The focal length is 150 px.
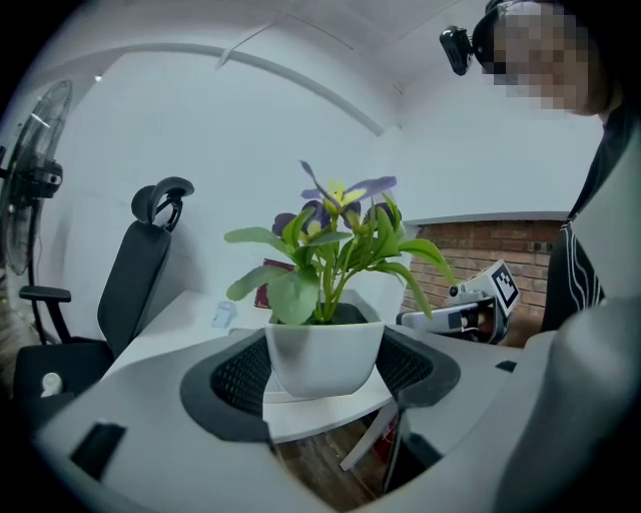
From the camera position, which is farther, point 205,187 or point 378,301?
point 378,301

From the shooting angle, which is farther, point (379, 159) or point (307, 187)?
point (379, 159)

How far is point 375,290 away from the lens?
2.850 feet

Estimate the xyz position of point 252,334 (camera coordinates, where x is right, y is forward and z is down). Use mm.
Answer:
(-36, 71, 42)

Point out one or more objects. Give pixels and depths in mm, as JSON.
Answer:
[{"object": "potted flower", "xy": [324, 349], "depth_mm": 66}]

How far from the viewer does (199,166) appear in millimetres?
491

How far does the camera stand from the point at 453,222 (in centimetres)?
70.2

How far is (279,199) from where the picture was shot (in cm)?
67.4

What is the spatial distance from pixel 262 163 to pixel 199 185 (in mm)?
298

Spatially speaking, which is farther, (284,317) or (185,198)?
(185,198)

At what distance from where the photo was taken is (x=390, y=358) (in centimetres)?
6.6

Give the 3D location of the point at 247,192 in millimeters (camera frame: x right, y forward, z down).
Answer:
(-327, 604, -279)

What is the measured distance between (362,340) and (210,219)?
708 mm

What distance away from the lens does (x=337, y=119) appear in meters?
0.772

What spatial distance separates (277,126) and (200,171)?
0.440 meters

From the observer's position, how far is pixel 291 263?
0.723 meters

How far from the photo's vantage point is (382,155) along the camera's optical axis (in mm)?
904

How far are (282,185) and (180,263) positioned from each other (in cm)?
57.2
